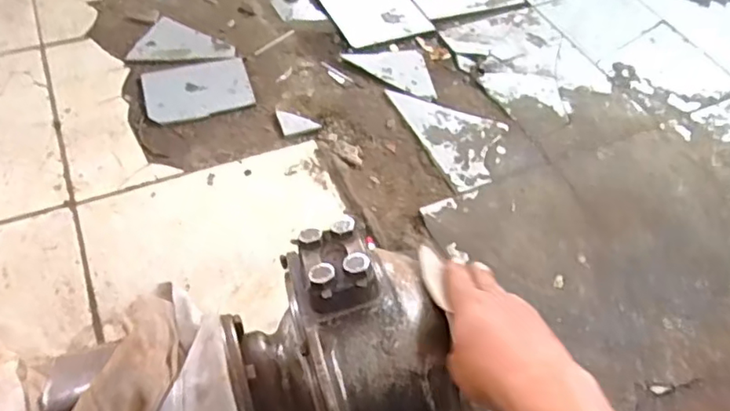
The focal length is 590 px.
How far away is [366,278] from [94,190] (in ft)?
2.184

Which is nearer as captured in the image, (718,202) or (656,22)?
(718,202)

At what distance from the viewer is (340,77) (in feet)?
3.579

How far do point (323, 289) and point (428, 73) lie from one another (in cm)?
77.5

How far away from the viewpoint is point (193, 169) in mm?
957

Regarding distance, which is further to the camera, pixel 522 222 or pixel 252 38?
pixel 252 38

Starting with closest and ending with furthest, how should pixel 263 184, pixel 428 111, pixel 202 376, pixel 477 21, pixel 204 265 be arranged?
pixel 202 376 → pixel 204 265 → pixel 263 184 → pixel 428 111 → pixel 477 21

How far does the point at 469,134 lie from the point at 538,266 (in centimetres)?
26.7

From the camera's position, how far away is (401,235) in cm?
89.9

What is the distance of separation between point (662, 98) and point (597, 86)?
12.2 cm

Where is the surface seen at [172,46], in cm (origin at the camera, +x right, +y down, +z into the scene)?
(-35.6, -29.4, 109.0)

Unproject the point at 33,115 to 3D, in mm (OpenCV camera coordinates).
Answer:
(-546, -148, 971)

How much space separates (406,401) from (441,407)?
0.031 metres

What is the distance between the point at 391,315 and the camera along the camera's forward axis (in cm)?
42.3

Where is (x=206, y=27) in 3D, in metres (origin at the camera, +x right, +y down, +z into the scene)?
(-0.303, -0.342, 1.128)

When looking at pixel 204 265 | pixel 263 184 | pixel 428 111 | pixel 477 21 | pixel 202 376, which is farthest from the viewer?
pixel 477 21

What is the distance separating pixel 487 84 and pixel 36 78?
2.646 ft

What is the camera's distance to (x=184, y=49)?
109.2 centimetres

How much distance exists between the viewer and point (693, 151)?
3.378 ft

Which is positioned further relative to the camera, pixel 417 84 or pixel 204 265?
pixel 417 84

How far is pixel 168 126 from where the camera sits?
999mm

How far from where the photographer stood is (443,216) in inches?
36.31

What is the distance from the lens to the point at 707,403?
2.568 feet
